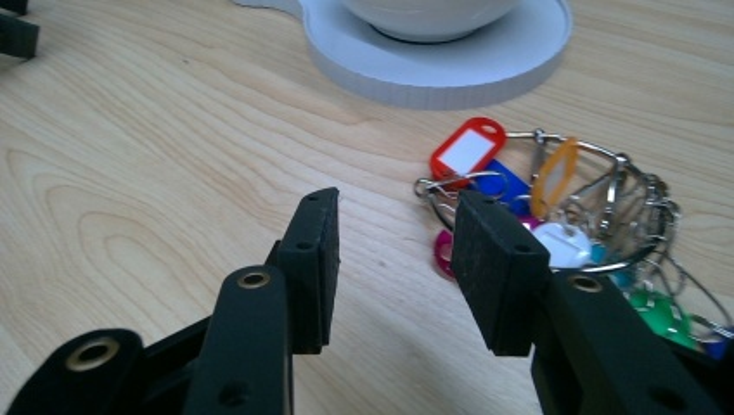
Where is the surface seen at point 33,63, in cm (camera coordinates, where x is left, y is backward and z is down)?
(22.6, -25.4, -9.8)

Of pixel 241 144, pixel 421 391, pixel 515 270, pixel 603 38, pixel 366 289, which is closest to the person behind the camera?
pixel 515 270

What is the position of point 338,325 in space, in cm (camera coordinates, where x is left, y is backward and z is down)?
(1.0, -13.8, 4.4)

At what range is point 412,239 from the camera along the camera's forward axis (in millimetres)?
158

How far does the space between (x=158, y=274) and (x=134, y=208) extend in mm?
41

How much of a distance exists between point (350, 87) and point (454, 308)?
13.6cm

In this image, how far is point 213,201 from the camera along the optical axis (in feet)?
0.57

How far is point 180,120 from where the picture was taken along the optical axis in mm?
210

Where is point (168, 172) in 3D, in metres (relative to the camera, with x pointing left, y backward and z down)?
(0.099, -0.187, -0.018)

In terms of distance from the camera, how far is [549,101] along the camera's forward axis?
20.6cm

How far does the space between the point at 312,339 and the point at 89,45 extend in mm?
298

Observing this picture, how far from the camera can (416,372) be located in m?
0.13

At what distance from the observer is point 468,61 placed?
20.7 cm

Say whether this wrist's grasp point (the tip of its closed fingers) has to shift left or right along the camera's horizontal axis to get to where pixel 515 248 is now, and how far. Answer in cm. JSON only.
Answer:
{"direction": "right", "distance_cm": 2.1}

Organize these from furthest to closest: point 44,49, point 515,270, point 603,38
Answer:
point 44,49
point 603,38
point 515,270

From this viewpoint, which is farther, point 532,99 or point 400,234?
point 532,99

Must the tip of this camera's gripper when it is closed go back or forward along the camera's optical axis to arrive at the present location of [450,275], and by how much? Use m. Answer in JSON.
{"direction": "forward", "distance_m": 0.035}

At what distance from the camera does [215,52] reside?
250mm

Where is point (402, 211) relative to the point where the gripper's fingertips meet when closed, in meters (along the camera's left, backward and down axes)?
(-0.007, -0.054, -0.005)

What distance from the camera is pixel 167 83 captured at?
0.761ft

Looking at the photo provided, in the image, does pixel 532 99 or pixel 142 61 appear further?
pixel 142 61

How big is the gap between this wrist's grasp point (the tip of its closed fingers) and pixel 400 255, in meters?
0.04

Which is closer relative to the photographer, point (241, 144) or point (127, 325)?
point (127, 325)

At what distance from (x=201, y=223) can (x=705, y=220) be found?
217 millimetres

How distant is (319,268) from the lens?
75 millimetres

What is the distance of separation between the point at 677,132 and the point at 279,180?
200mm

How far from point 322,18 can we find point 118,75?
0.449ft
